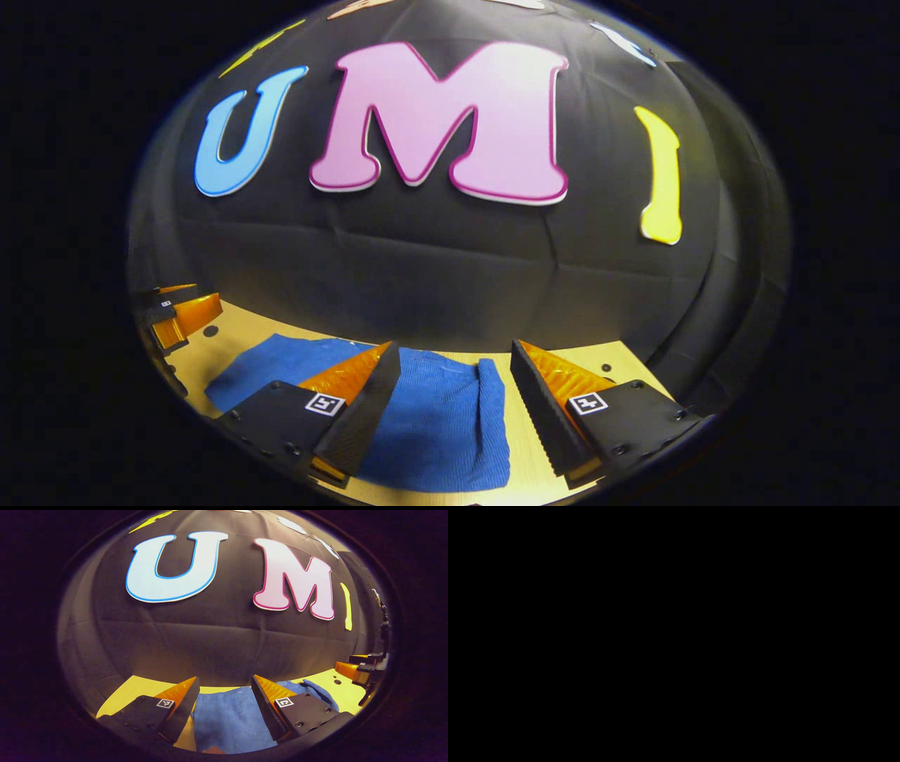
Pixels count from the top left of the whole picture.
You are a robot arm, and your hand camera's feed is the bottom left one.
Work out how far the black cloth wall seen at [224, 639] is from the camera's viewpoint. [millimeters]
330 millimeters
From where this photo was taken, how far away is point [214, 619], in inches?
11.9 inches
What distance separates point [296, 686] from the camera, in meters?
0.384 meters
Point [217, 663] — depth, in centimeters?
36.5 centimeters
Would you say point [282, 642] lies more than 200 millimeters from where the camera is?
yep
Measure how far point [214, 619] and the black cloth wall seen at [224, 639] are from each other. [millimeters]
73 millimeters
